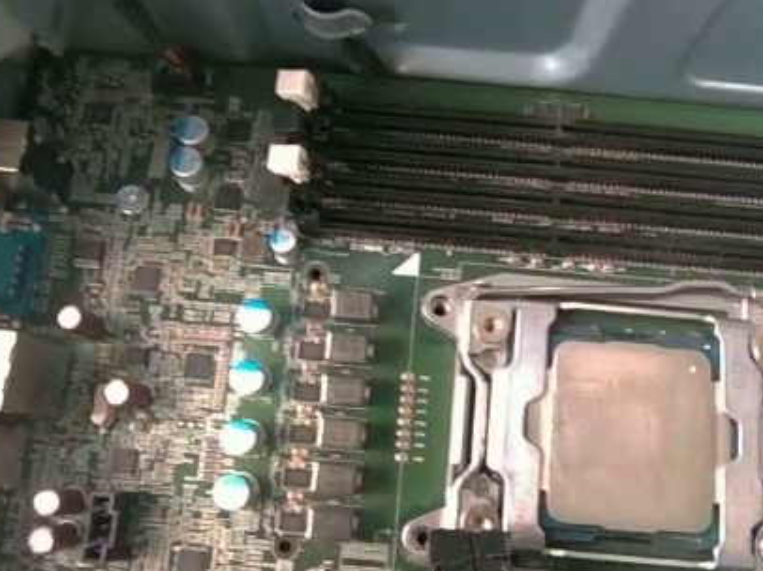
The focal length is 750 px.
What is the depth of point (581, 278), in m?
0.191
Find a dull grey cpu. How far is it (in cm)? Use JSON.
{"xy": [632, 434], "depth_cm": 17.4}
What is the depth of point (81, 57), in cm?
20.2
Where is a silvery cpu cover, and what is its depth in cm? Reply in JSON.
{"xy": [622, 310], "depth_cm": 18.4}
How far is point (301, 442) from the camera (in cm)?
17.9
